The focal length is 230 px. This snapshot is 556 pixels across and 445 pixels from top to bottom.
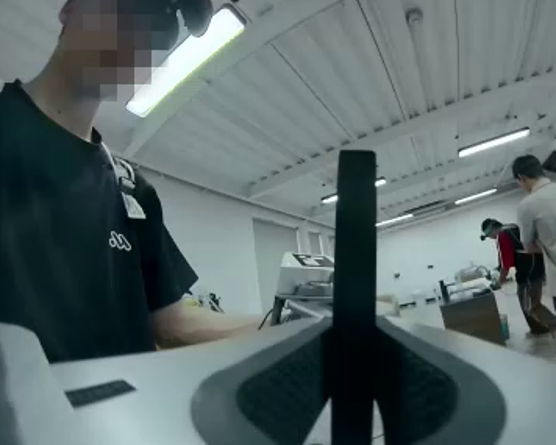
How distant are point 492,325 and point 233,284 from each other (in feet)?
10.89

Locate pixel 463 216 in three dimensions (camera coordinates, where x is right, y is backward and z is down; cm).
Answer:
(367.6, -378.8, -7.4)

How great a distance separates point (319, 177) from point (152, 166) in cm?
242.6

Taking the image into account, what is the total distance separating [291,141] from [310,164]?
0.55 m

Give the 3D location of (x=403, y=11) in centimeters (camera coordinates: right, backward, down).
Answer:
(82.7, -120.8, -160.7)

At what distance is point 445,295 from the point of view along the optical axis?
185.1 centimetres

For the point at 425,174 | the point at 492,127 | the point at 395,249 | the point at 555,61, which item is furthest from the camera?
the point at 395,249

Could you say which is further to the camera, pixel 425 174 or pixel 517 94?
pixel 425 174

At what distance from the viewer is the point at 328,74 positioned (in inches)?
74.19

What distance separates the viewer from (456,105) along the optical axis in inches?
80.75

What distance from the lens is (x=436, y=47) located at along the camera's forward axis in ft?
4.73

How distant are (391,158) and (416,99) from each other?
1301 millimetres

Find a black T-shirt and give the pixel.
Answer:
(50, 239)

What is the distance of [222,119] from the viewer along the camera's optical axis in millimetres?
2458

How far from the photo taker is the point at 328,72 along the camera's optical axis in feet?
6.15

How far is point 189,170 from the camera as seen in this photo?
3275 millimetres

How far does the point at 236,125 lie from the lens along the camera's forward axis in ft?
8.43

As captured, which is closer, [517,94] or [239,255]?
[517,94]
